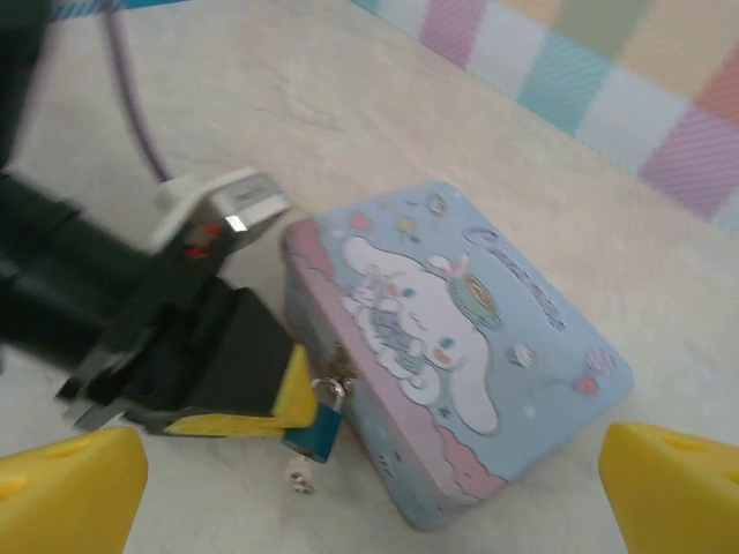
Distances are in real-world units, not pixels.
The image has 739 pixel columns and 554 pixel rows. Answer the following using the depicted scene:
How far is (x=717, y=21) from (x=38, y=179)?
60.2cm

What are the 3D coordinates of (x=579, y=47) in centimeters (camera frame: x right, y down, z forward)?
(24.0, -25.8, 50.2)

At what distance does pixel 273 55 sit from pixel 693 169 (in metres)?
0.483

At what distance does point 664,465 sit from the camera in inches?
2.95

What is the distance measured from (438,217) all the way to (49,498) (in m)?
0.249

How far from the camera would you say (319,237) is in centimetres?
26.0

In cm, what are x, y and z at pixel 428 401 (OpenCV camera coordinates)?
(3.0, 5.6, 20.8)

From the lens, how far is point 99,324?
158 mm

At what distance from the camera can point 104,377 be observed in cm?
16.4

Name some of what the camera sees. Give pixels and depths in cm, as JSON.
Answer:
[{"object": "tin", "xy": [462, 347], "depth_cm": 22.9}, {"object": "key", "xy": [304, 477], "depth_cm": 23.3}]

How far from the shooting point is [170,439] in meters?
0.249

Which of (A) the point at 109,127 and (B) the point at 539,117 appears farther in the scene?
(B) the point at 539,117

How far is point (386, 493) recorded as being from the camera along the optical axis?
0.251m

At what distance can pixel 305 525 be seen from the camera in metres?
0.234

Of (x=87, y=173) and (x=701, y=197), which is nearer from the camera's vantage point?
(x=87, y=173)

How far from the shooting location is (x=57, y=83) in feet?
1.419

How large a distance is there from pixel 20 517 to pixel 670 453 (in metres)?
0.100

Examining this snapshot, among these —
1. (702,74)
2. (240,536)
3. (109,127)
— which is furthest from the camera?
(702,74)
